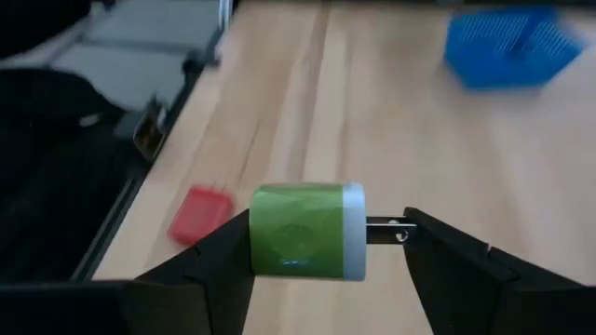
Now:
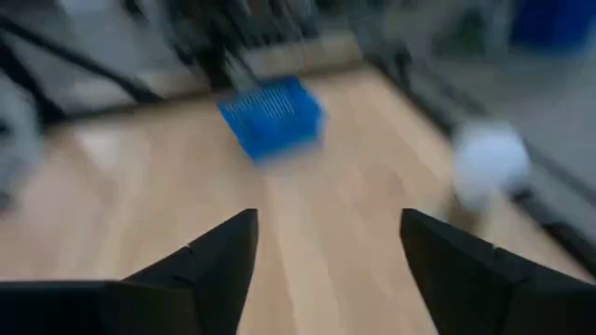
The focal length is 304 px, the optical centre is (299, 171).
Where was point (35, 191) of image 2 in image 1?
[237, 55]
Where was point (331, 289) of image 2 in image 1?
out of view
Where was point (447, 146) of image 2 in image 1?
out of view
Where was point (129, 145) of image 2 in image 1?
[324, 37]
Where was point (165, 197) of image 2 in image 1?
[373, 103]
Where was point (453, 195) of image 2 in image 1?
out of view
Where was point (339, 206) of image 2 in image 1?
out of view
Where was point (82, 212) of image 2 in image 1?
[288, 91]
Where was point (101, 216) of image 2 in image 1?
[309, 101]
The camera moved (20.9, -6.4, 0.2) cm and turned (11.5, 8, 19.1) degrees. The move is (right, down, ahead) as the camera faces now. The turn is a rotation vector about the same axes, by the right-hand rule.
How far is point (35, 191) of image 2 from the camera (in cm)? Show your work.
Same point in image 1: (237, 55)
Lens distortion: small
Corrected for the turn = (237, 55) rotated by (-11.5, -8, -19.1) degrees = (171, 149)
Parallax in x = 171 - 35 = 136 px
Pixels from centre = 171 - 299 = -128 px
Depth = (focal length · move right - pixels from centre · move ahead) / parallax = (304 · 20.9 - (-128) · 0.2) / 136 = (6353.6 - (-25.6)) / 136 = 6379.2 / 136 = 46.9 cm
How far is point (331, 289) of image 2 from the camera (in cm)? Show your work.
Same point in image 1: out of view, so can't triangulate
Estimated depth ≈ 30.6 cm
